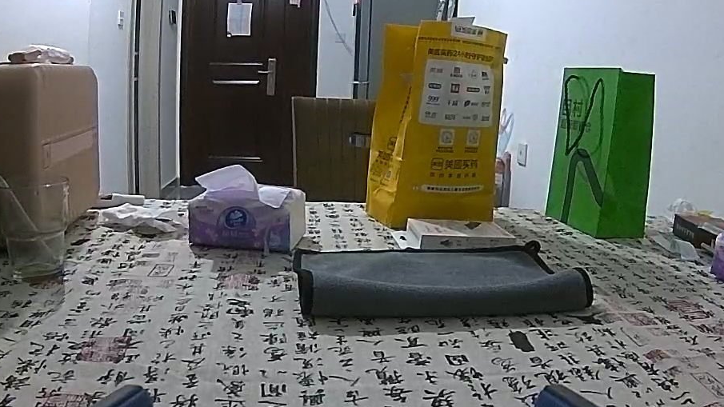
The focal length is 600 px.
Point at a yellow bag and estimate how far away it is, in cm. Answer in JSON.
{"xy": [434, 134], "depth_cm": 82.1}
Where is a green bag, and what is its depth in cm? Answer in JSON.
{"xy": [598, 185], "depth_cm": 86.3}
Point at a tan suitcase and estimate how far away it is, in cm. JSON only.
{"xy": [38, 113], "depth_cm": 61.1}
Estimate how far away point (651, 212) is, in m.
1.340
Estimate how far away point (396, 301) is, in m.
0.531
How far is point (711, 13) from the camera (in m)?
1.048
